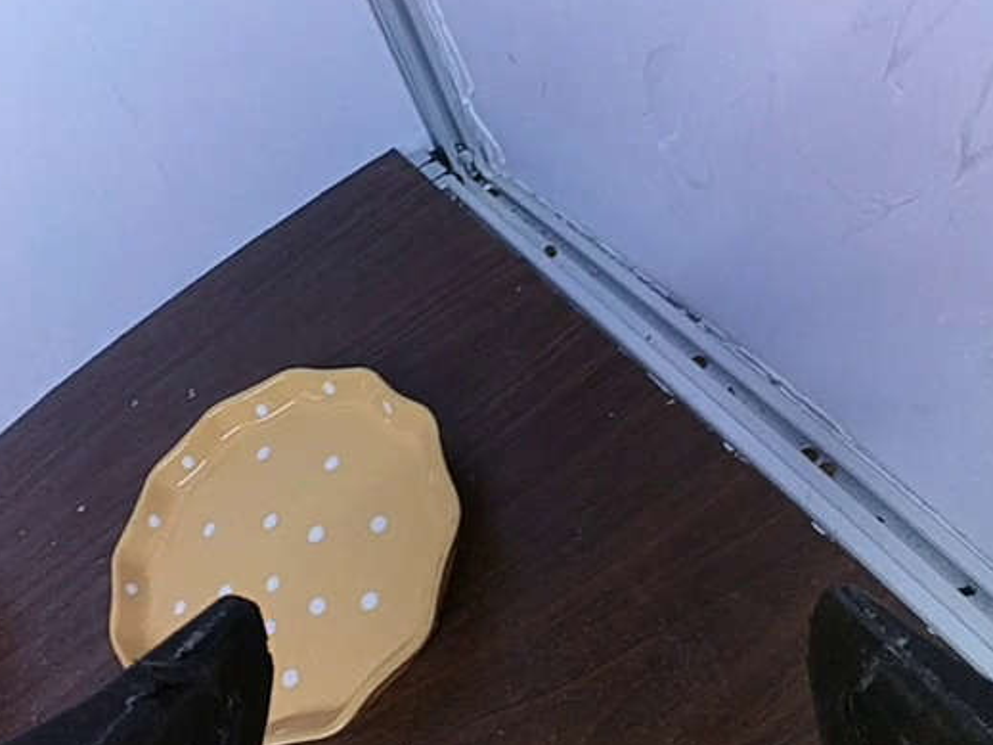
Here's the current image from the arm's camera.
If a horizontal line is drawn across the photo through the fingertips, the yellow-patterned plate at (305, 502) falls above it.
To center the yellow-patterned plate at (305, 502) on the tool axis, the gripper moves 0.108m to the left and 0.118m down.
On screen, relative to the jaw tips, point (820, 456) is higher.
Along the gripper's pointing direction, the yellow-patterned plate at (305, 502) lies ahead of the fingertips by 0.159m.
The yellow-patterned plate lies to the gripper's left.
